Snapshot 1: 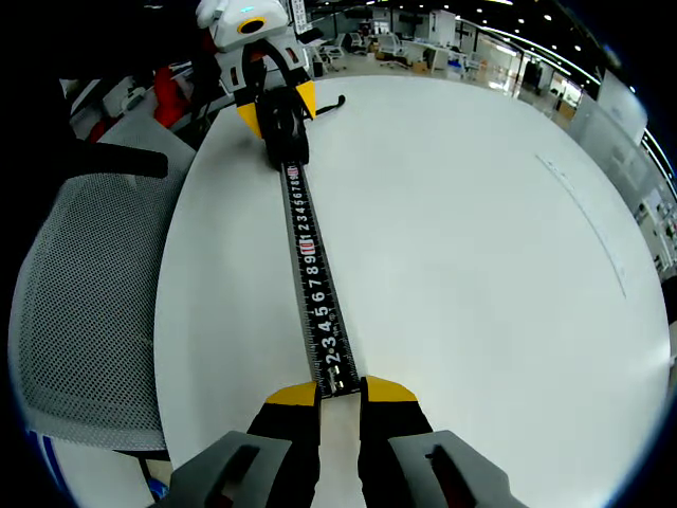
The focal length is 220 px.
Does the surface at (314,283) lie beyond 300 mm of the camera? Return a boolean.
false

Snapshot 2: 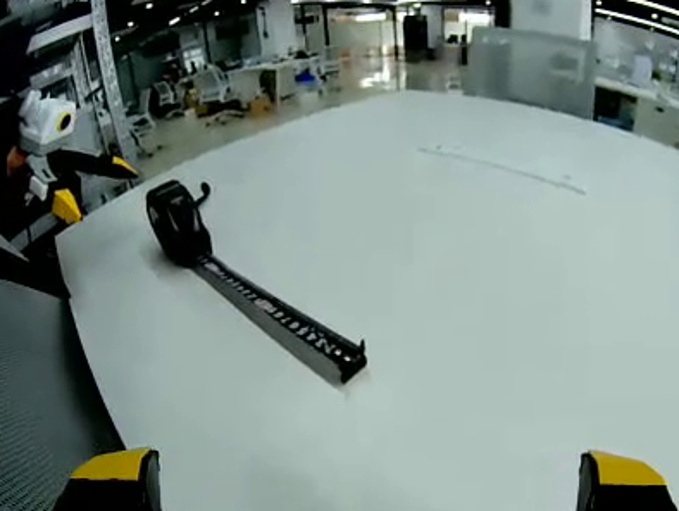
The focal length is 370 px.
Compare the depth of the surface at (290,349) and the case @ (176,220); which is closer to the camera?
the surface at (290,349)

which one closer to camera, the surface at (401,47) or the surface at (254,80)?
the surface at (254,80)

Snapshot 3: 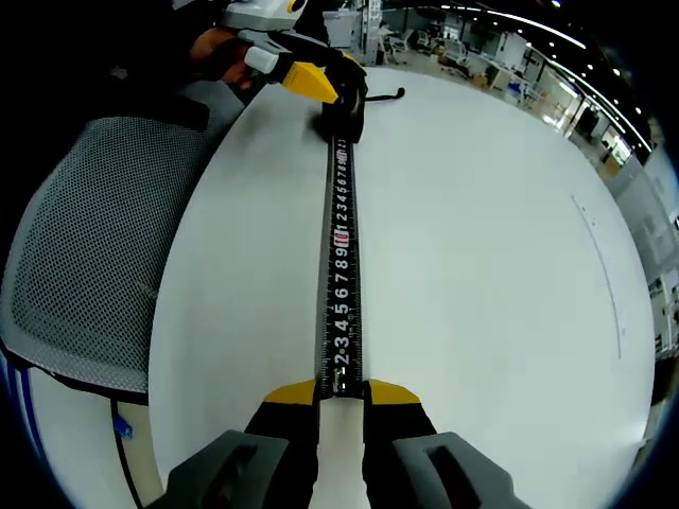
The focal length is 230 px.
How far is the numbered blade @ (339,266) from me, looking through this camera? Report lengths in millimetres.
around 145 mm

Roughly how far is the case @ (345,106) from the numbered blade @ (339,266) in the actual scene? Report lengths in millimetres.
around 177 mm

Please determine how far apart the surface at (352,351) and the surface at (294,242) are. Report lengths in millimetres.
around 87 mm

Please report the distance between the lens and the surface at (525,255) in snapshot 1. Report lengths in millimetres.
around 148 mm

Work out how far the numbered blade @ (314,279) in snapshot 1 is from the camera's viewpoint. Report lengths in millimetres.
around 151 mm

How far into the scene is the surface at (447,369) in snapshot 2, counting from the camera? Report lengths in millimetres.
around 220 mm

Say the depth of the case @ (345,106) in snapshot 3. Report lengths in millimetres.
around 192 mm

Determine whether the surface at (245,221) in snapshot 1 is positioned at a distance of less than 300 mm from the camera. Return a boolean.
true

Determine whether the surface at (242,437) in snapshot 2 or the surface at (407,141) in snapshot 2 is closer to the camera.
the surface at (242,437) in snapshot 2

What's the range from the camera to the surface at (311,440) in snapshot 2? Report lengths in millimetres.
around 193 mm

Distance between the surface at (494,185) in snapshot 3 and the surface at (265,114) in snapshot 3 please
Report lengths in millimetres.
around 301 mm

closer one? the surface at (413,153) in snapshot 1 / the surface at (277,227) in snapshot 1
the surface at (277,227) in snapshot 1

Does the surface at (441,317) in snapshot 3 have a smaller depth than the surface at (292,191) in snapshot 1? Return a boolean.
true

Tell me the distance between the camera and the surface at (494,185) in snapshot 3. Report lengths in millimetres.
around 186 mm

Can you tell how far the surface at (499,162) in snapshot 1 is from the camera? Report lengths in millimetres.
around 205 mm

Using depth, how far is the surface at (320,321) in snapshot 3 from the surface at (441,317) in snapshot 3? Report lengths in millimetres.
around 79 mm

